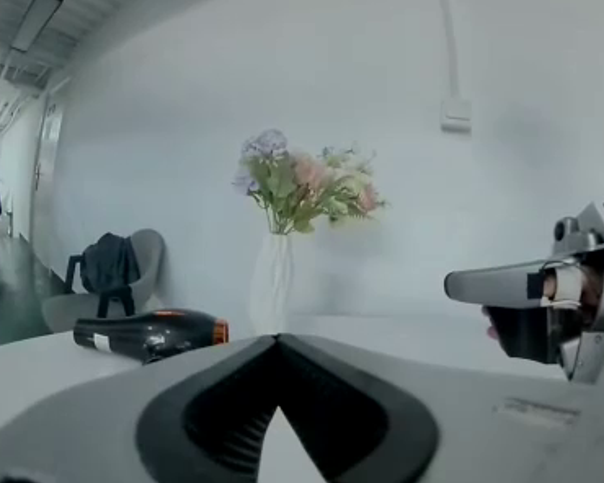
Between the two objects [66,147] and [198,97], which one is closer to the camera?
[198,97]

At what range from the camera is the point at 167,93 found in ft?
3.171

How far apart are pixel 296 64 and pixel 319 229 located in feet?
1.918

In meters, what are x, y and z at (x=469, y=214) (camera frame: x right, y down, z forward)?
(0.464, -0.067, 0.627)

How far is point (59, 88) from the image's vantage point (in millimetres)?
1579

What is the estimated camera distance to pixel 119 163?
114.2 cm

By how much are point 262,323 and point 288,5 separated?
109.8 cm

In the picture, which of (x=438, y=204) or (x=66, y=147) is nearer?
(x=438, y=204)

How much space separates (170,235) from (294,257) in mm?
613

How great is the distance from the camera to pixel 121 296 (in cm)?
74.7

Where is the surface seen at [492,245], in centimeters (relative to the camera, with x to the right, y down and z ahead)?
(52.6, 2.0, 61.1)

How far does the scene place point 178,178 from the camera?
974 millimetres

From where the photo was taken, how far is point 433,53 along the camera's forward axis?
1.940 ft

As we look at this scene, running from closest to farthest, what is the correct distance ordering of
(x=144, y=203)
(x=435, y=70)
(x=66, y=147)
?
1. (x=435, y=70)
2. (x=144, y=203)
3. (x=66, y=147)

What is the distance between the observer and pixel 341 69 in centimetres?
69.2

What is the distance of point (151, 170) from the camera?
40.99 inches

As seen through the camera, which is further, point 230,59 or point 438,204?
point 230,59

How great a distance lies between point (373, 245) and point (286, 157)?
479 mm

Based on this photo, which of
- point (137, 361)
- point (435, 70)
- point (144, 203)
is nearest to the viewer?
point (137, 361)

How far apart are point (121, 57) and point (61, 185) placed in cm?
128.1

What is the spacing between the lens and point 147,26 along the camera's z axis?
1.001 metres

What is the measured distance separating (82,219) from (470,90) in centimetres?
226.0

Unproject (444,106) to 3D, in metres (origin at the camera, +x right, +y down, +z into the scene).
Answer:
(0.419, -0.372, 0.607)
